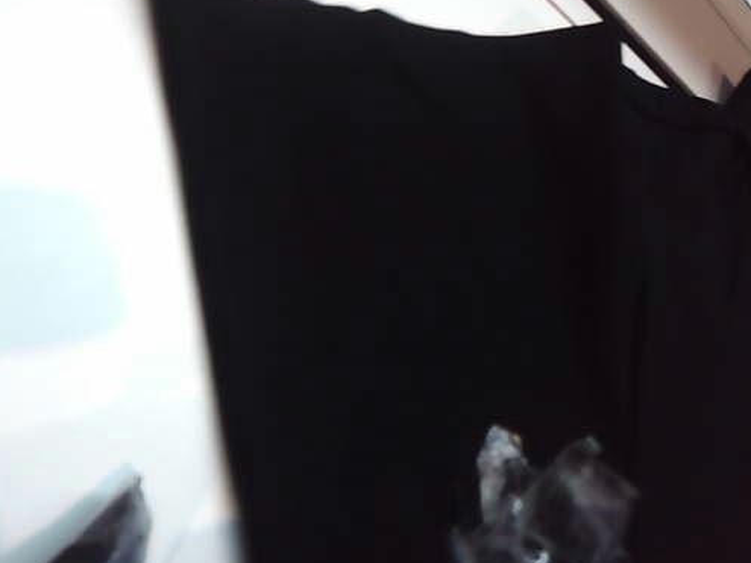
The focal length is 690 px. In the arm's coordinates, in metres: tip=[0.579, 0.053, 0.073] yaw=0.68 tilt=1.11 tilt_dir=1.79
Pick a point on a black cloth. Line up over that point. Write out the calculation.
Black cloth: pixel (460, 232)
Going straight down, the gripper lands at: (215, 513)
Gap right in the picture ≈ 0.058 m
Gap up in the picture ≈ 0.065 m
Picture right, in the arm's axes = (cos(yaw), sin(yaw)) = (cos(0.68), sin(0.68)) = (0.778, 0.629)
Picture up, in the arm's axes = (-sin(yaw), cos(yaw)) = (-0.629, 0.778)
Move = gap right × picture right + gap up × picture up = 0.058 × (0.778, 0.629) + 0.065 × (-0.629, 0.778) = (0.004, 0.087) m
Goal = tip + move = (0.579, 0.053) + (0.004, 0.087) = (0.583, 0.140) m
Length of the move = √(0.004² + 0.087²) = 0.087 m
Lined up already (within 0.02 m)? 0.087 ≥ 0.02, so no
